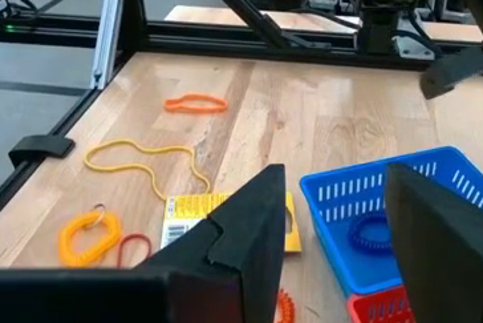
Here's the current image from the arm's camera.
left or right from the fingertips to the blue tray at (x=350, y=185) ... right
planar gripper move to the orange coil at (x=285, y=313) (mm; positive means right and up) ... (-16, -194)
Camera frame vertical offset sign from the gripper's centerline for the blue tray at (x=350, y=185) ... down
